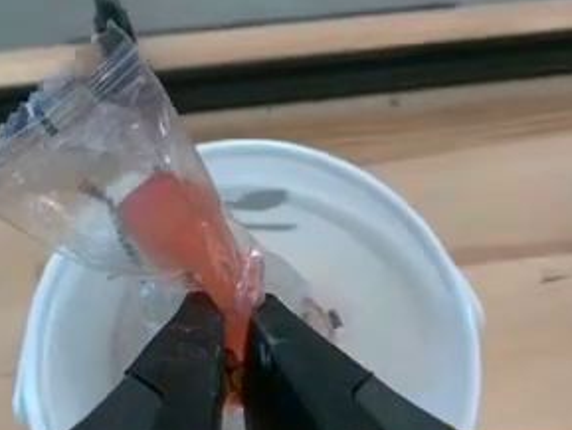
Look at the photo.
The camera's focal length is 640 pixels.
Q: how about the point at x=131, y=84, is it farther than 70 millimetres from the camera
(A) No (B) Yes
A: (B)
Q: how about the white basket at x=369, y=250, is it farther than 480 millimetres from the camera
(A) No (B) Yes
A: (A)
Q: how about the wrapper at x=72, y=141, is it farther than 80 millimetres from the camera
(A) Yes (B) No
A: (A)
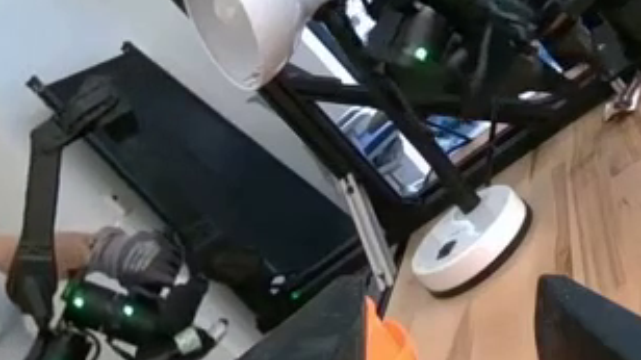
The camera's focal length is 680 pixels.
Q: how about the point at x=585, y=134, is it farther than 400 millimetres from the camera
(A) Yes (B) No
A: (A)
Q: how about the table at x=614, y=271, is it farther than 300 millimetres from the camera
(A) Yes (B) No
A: (A)
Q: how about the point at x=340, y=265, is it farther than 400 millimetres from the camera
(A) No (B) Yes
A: (B)
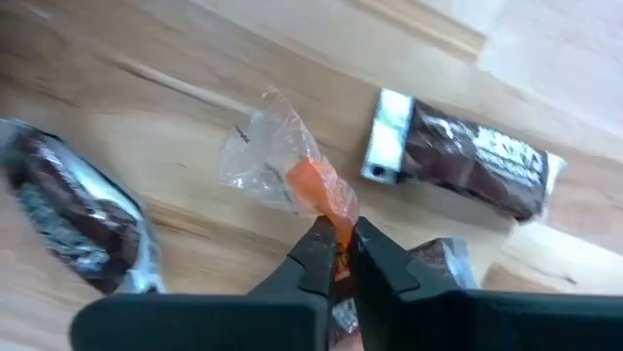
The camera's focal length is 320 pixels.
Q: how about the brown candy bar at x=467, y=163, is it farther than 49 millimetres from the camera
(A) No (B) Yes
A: (B)
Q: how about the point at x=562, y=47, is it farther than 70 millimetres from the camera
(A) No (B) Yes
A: (B)
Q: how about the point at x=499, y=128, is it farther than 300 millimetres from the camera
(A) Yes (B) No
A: (B)
